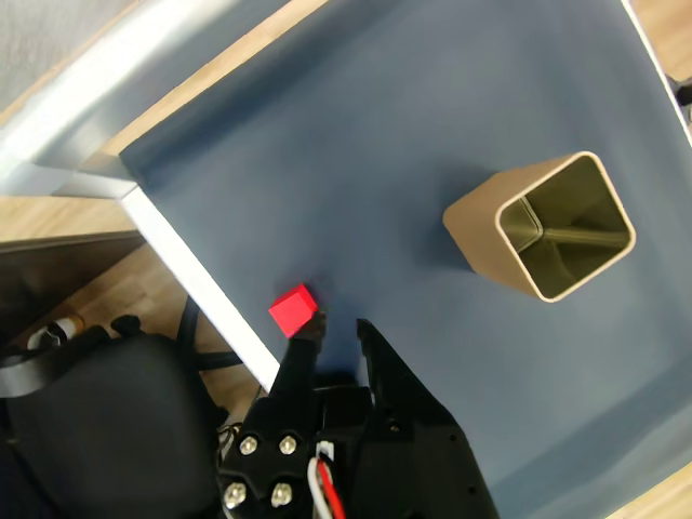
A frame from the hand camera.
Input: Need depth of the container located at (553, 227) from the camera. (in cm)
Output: 22.6
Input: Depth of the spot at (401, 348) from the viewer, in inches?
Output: 10.4
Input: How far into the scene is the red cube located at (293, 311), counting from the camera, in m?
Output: 0.213
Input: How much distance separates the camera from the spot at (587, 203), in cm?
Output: 18.4
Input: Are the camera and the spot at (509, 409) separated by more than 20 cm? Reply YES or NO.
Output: YES
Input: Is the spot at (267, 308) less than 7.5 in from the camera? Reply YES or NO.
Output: NO
